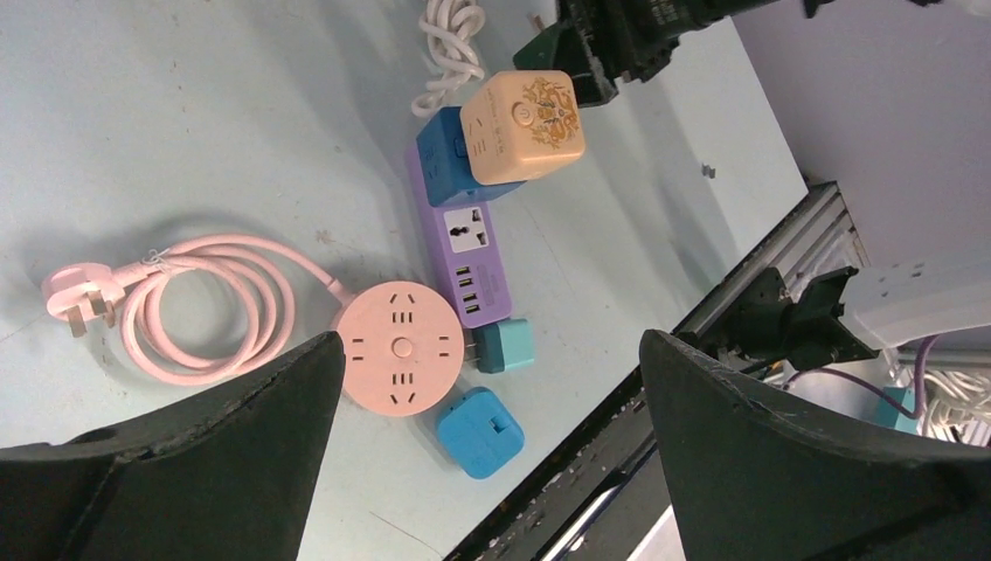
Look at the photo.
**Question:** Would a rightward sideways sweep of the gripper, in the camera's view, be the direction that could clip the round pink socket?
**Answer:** no

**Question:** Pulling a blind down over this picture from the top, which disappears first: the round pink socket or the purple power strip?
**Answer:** the purple power strip

